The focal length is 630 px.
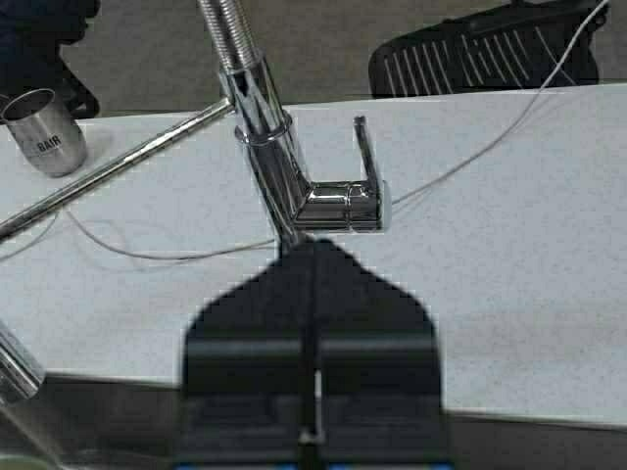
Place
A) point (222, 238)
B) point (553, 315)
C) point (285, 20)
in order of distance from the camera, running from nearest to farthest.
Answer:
point (553, 315) → point (222, 238) → point (285, 20)

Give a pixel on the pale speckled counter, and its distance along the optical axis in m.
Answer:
[508,256], 0.605 m

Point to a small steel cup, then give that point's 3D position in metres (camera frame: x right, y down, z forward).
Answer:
[44,132], at (-0.392, -0.117, 0.830)

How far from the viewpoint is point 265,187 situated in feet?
1.42

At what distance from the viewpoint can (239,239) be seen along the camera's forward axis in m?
0.69

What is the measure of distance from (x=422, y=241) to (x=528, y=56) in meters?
0.86

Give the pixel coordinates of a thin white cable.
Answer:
[471,158]

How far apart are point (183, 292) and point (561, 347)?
371 millimetres

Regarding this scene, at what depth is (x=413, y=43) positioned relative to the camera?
4.957ft

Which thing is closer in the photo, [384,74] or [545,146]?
[545,146]

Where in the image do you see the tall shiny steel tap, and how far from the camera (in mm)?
(285,176), 423 mm

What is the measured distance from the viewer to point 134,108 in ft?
8.30

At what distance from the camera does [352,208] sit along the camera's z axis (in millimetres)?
429

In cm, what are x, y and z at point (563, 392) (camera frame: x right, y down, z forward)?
(17.5, 13.6, 49.7)

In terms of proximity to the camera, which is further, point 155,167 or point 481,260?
point 155,167

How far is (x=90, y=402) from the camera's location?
0.64 meters

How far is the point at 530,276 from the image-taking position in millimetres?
582

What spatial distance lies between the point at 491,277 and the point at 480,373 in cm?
10.4

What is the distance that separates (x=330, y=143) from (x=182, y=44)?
7.486 ft

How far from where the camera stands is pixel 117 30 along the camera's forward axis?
3.14 meters

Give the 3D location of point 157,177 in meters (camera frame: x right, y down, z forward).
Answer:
(-0.236, -0.055, 0.808)
